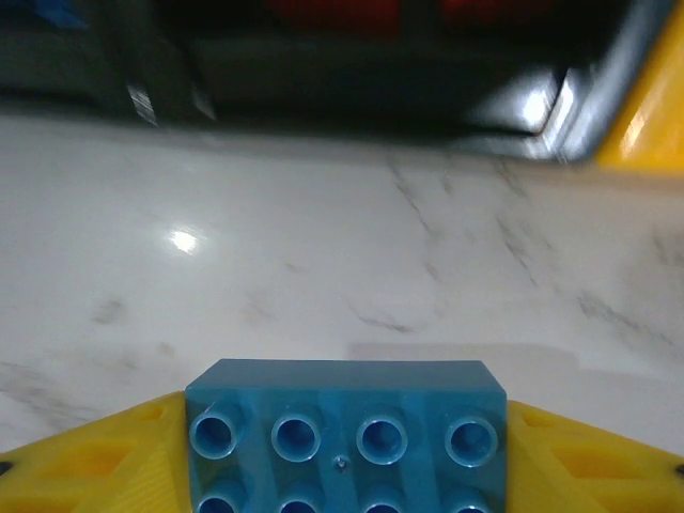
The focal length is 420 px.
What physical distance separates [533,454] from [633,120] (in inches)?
2.95

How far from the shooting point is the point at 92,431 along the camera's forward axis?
74mm

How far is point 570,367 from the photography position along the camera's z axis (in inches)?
5.31

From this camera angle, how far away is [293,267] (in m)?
0.147

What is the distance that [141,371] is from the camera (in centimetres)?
15.5

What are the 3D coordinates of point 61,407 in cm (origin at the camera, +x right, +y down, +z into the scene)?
(-10.7, 5.6, 15.9)

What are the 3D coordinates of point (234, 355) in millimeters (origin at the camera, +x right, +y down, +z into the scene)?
(-38, 34, 150)

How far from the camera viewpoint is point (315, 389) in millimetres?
82

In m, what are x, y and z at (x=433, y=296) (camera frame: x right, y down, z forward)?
(0.031, 0.012, 0.141)

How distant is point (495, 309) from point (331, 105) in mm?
83

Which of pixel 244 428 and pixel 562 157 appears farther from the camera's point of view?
pixel 562 157

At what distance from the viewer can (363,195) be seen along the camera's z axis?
0.144m

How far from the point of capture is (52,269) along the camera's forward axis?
16.0 centimetres

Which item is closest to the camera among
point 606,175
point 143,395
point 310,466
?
point 310,466

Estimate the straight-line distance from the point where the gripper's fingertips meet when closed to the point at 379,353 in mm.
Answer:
52

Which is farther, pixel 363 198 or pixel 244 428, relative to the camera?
pixel 363 198

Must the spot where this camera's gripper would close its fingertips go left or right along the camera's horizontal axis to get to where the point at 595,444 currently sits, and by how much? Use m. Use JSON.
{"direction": "right", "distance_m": 0.042}

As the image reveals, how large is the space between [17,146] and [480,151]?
0.172 metres

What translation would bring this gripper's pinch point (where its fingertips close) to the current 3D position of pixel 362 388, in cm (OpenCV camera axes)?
(0.3, -1.1, -1.2)

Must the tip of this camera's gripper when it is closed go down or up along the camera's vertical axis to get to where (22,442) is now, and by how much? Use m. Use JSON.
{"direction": "down", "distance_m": 0.035}

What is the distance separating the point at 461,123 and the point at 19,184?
166 mm

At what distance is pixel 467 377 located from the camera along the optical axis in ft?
0.295

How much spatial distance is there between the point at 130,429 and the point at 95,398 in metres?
0.101

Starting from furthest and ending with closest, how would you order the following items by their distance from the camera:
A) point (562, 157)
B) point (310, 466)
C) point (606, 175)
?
point (606, 175) > point (562, 157) > point (310, 466)

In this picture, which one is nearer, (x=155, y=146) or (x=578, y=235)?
(x=578, y=235)

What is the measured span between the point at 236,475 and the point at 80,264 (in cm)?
11.7

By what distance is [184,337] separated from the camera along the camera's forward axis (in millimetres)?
153
